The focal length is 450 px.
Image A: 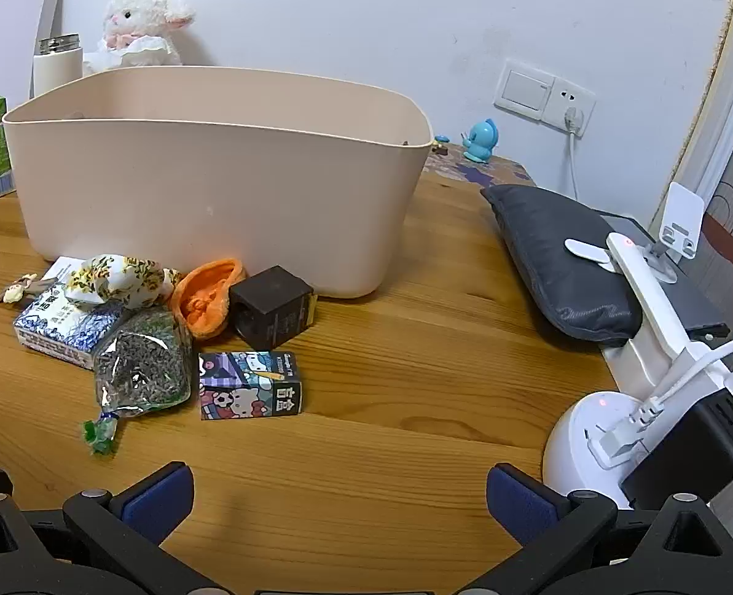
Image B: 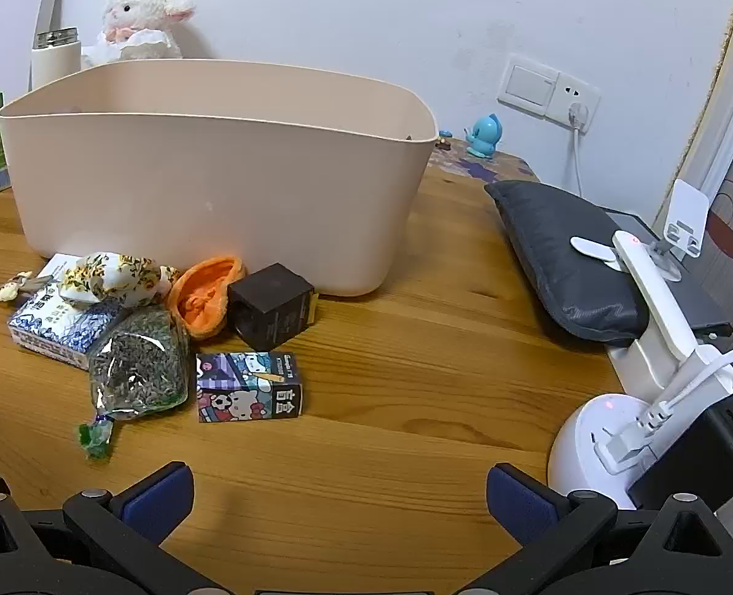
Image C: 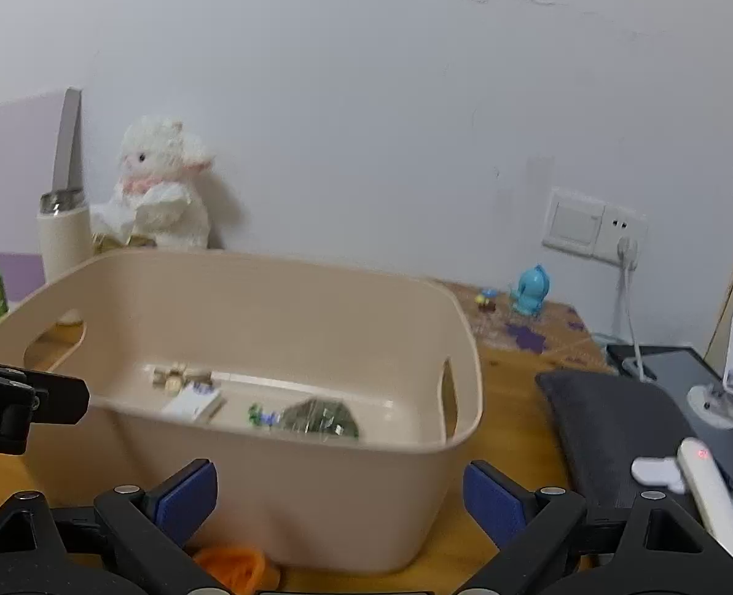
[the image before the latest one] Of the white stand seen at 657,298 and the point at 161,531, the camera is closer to the point at 161,531.
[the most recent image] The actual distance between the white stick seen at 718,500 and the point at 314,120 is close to 0.654 metres.
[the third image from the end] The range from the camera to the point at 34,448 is 0.175 metres.
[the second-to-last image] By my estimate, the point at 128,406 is 0.191 metres from the camera.
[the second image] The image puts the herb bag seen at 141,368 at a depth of 0.200 metres.
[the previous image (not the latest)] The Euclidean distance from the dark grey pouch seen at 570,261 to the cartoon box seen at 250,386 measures 0.262 metres.
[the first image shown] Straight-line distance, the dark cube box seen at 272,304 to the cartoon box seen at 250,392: 0.056 metres.
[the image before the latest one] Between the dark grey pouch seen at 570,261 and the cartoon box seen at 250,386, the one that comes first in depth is the cartoon box.
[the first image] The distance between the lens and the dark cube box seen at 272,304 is 0.252 metres.
